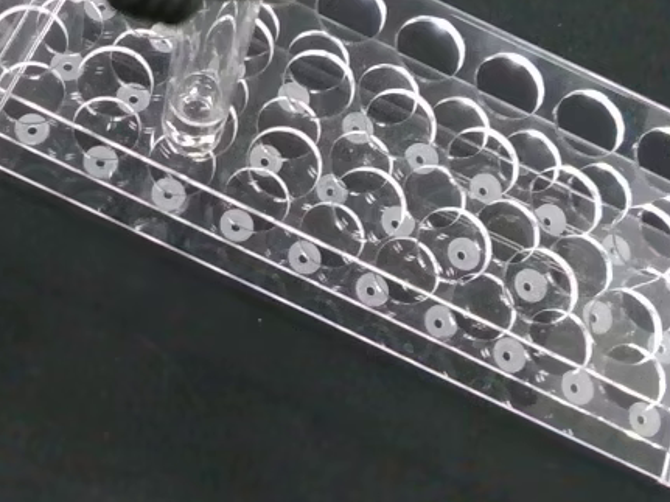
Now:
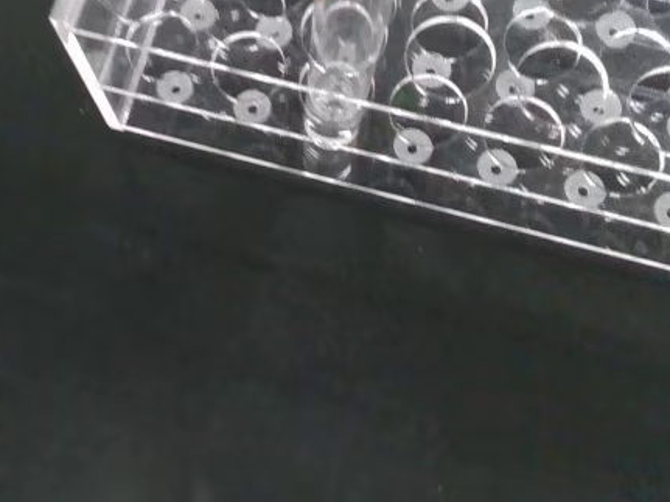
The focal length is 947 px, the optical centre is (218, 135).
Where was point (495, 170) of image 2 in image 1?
[301, 259]
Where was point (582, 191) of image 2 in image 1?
[369, 291]
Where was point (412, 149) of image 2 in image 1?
[235, 228]
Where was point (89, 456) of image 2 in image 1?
out of view
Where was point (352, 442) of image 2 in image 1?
out of view
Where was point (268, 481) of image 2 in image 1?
out of view
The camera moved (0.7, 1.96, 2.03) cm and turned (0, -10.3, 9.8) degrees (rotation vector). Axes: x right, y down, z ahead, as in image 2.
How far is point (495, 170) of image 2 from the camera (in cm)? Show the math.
In image 1: (301, 259)
Lens distortion: small
With the camera's turn undone = (301, 259) rotated by (0, 10.3, -9.8) degrees = (497, 232)
Shift in y = 232 - 170 = 62 px
Pixels from centre = 232 - 135 = 97 px
Depth = (focal length · move down - pixels from centre · move ahead) / shift = (947 · 1.96 - 97 · 2.03) / 62 = (1856.12 - 196.91) / 62 = 1659.21 / 62 = 26.8 cm
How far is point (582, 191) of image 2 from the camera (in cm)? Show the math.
In image 1: (369, 291)
Lens distortion: small
With the camera's turn undone = (369, 291) rotated by (0, 10.3, -9.8) degrees = (576, 254)
Shift in y = 254 - 191 = 63 px
Pixels from centre = 254 - 135 = 119 px
Depth = (focal length · move down - pixels from centre · move ahead) / shift = (947 · 1.96 - 119 · 2.03) / 63 = (1856.12 - 241.57) / 63 = 1614.55 / 63 = 25.6 cm
